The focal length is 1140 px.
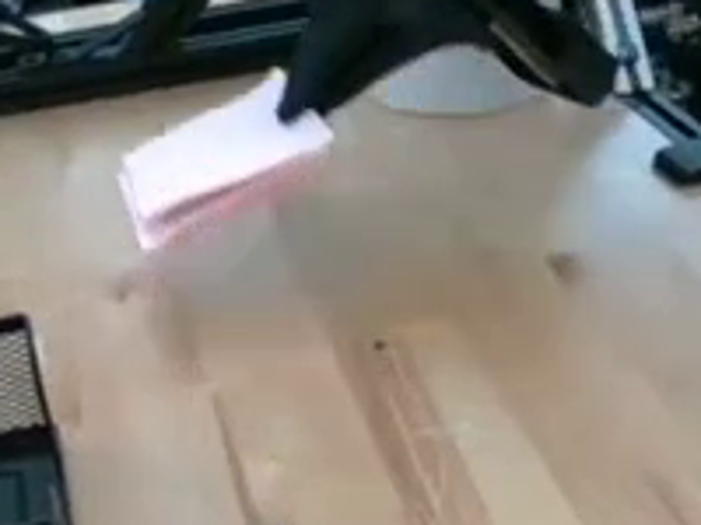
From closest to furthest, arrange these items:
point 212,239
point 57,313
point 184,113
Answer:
1. point 57,313
2. point 212,239
3. point 184,113

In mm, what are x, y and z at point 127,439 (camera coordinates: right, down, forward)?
(-76, 60, 377)

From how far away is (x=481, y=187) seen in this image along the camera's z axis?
529 mm

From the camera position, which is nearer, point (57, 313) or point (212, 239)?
point (57, 313)

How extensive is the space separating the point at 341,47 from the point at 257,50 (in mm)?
234

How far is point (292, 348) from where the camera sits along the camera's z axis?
1.385 ft

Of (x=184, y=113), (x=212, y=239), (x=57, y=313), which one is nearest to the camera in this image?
(x=57, y=313)

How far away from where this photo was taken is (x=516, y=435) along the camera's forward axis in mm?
376

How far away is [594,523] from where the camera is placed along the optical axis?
13.38 inches

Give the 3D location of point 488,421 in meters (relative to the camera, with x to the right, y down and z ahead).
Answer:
(0.043, 0.052, 0.382)

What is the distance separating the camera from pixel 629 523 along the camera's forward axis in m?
0.34

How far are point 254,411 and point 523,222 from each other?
16.5 centimetres

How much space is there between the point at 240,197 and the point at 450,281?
91mm

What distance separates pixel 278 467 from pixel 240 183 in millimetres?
115

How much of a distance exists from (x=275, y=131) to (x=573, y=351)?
136 mm

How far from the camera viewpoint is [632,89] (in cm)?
61.2

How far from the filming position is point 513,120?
592mm

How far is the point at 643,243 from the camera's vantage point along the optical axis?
1.571 ft

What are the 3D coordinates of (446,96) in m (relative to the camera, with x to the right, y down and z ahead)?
(0.044, -0.082, 0.601)

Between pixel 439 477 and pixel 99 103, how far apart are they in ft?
1.21

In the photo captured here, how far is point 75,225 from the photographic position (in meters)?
0.52

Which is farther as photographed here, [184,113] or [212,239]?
[184,113]

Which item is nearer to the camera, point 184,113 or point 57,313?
point 57,313
